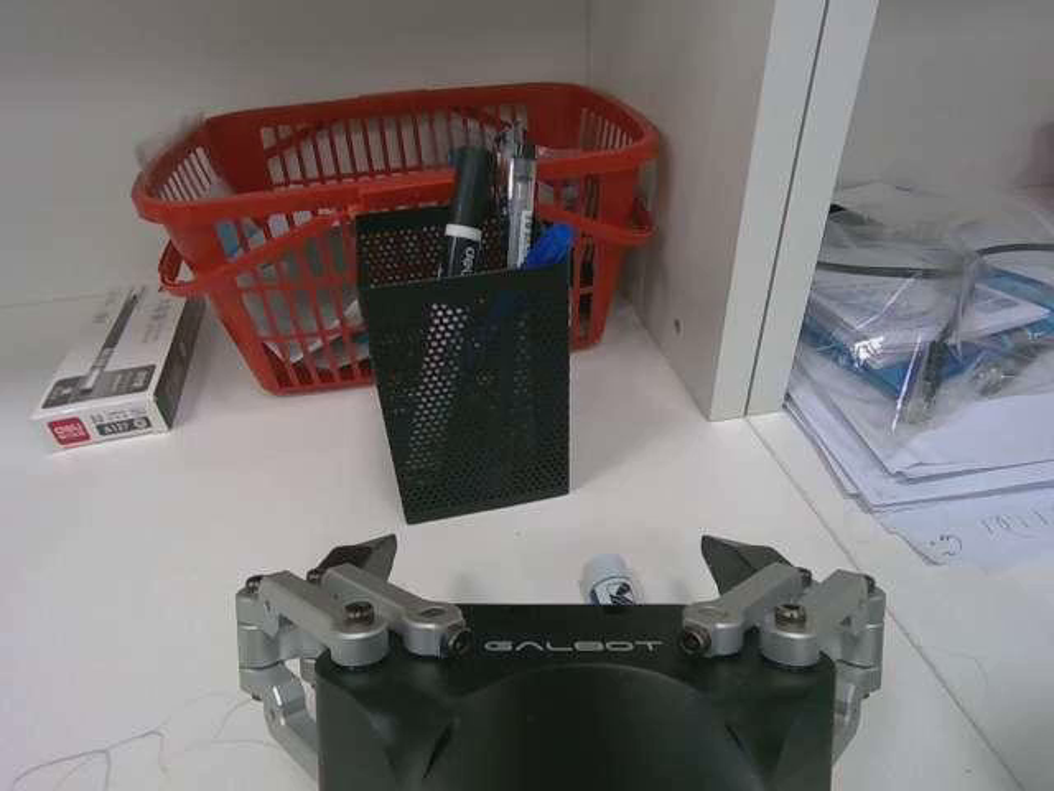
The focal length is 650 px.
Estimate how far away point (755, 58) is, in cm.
22.9
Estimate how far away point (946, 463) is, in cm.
27.1
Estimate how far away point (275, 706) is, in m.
0.158
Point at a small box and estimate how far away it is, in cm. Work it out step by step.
Position in the image: (119, 368)
Edge pixels: (69, 353), (181, 393)
Span in the image = √((181 − 69)² + (393 − 353)²) = 119 px
Actual span ≈ 6.8 cm
Depth = focal length × actual span / span in the image = 650 × 6.8 / 119 = 37.1 cm
